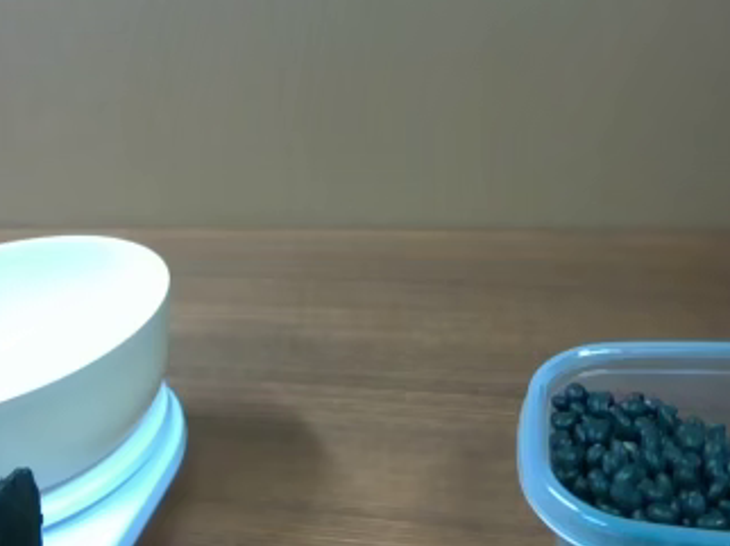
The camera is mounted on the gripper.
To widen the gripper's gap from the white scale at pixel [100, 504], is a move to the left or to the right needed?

Right.

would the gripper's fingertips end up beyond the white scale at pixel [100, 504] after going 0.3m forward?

Yes.

